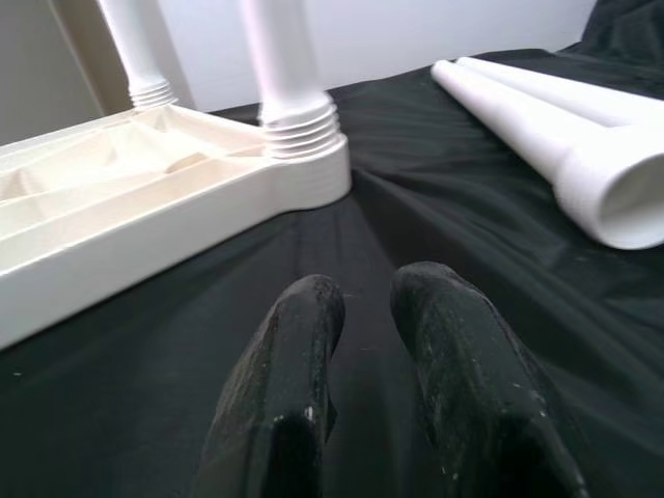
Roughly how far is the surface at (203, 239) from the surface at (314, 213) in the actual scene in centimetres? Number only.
6.7
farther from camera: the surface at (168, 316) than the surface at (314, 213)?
No.
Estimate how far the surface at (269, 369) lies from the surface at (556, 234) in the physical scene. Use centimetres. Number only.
17.5
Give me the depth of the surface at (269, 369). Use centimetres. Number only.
6.3
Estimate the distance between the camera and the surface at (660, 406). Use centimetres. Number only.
12.1
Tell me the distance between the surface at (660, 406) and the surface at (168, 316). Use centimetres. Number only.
18.5
